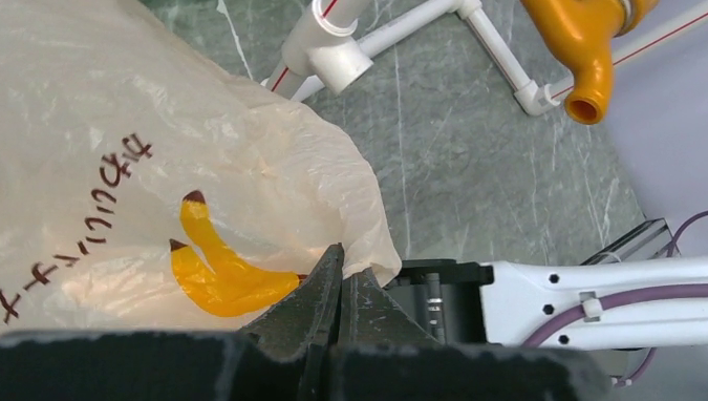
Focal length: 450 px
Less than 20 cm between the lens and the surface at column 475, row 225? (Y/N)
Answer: N.
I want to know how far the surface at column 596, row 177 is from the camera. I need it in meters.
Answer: 0.710 m.
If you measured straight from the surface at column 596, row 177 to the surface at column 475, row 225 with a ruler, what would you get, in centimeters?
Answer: 29.2 cm.
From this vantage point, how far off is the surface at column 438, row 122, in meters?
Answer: 0.569 m.
